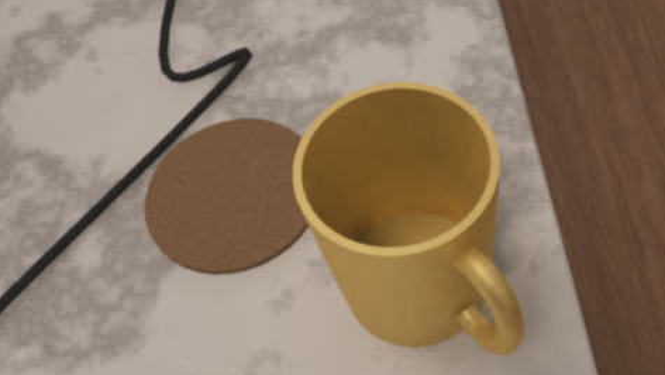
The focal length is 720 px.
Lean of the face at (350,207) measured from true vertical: 2 degrees
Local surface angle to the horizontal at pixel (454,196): 88 degrees
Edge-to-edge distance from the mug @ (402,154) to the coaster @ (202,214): 0.027 m
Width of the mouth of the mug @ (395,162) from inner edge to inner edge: 0.067 m
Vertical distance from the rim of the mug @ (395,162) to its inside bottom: 0.091 m
